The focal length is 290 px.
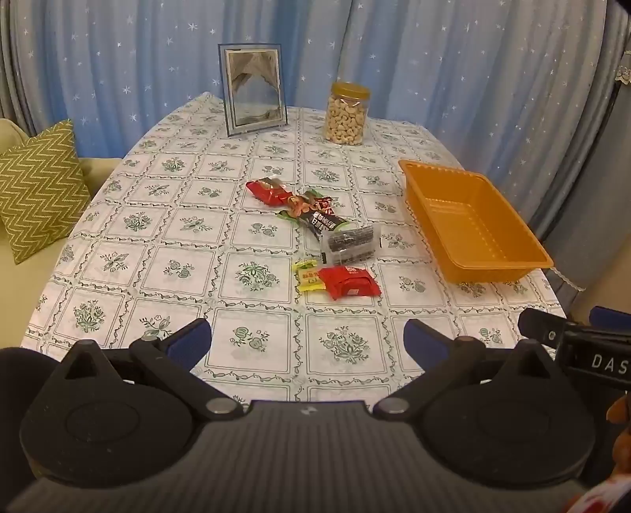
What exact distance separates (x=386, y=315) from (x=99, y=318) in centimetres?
34.0

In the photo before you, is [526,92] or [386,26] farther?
[526,92]

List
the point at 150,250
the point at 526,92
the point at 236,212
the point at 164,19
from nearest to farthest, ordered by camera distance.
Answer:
the point at 150,250
the point at 236,212
the point at 164,19
the point at 526,92

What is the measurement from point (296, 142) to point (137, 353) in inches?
24.76

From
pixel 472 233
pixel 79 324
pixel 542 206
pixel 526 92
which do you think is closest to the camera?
pixel 79 324

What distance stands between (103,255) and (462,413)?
43.2 cm

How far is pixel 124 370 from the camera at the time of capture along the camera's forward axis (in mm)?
80

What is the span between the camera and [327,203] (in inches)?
17.20

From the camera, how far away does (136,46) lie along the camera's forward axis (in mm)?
677

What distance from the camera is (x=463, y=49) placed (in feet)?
2.498

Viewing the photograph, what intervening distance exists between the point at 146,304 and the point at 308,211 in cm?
24.6

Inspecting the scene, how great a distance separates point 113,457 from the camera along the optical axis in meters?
0.036

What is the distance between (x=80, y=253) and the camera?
13.14 inches

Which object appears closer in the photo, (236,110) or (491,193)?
(491,193)

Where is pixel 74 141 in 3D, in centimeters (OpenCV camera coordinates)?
(-80.5, -37.3, 72.8)

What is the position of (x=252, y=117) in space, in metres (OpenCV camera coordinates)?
(-0.127, -0.307, 0.629)

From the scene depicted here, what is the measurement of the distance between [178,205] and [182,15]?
28.36 inches

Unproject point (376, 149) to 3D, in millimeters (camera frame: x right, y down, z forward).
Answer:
(167, -241, 670)

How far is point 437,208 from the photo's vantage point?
1.715 feet

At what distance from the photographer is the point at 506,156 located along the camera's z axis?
41.84 inches

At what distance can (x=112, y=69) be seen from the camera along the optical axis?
2.376 ft

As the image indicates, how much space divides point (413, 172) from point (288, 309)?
1.167 feet

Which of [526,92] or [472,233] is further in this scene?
[526,92]
